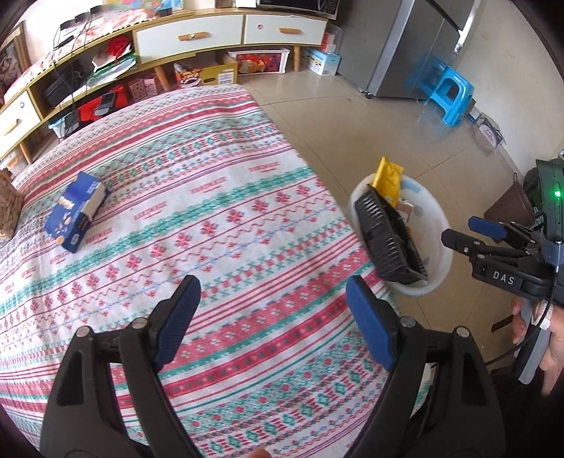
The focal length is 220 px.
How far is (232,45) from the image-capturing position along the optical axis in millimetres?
744

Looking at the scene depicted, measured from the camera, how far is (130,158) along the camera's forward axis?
0.23m

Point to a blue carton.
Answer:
(76,211)

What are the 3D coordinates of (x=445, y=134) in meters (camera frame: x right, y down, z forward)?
(1.233, -0.619, 1.083)

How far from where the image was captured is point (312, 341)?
0.16m

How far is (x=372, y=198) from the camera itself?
217 mm

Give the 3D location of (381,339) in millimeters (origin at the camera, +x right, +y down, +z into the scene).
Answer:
(41, 44, 65)

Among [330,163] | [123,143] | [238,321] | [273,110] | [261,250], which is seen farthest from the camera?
[273,110]

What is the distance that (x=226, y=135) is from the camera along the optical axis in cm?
26.4

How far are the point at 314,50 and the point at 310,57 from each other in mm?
61

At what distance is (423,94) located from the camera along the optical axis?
118.4 centimetres

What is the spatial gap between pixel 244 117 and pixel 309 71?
45.52 inches

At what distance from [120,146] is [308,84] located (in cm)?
107.3

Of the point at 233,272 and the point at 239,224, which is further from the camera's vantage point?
the point at 239,224

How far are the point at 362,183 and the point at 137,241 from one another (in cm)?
28.2

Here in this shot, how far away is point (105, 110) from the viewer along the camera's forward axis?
604 mm

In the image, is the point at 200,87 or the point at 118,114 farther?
the point at 200,87

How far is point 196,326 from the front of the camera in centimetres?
15.8
